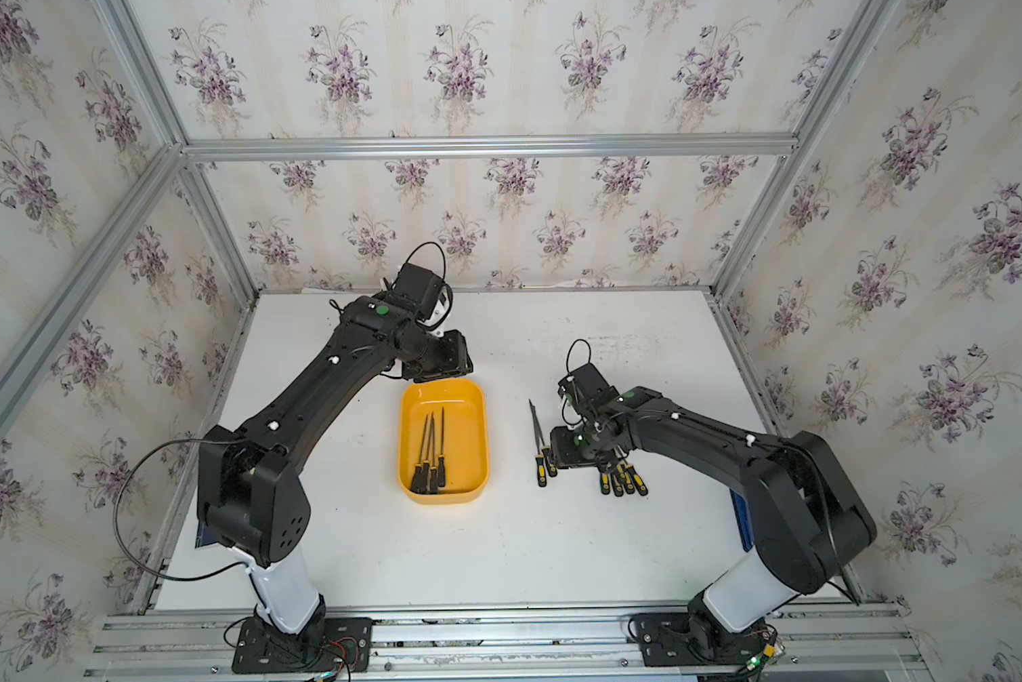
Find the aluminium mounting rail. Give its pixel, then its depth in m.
(565, 642), 0.764 m
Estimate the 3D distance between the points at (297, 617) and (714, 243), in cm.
114.1
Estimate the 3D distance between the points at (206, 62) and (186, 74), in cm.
4.7
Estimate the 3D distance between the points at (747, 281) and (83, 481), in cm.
136.4
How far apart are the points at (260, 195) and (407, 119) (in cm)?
36.8
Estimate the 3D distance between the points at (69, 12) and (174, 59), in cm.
14.9
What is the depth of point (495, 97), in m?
0.921
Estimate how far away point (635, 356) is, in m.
1.112
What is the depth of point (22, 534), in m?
0.637
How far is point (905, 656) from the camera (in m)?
0.750
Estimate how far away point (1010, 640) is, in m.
0.632
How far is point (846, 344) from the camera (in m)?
0.884
